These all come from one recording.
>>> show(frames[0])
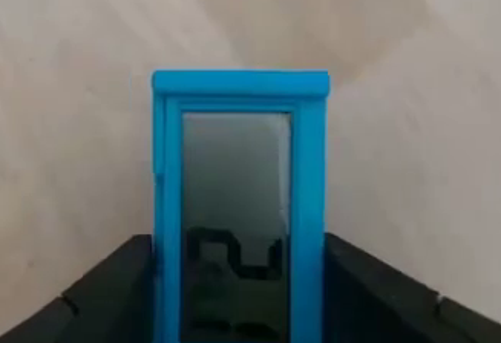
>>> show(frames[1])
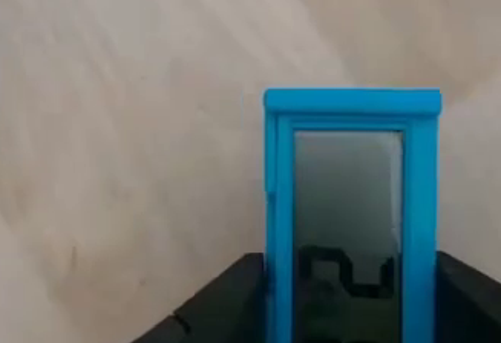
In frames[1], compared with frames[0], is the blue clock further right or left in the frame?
right
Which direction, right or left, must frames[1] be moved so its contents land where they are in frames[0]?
left
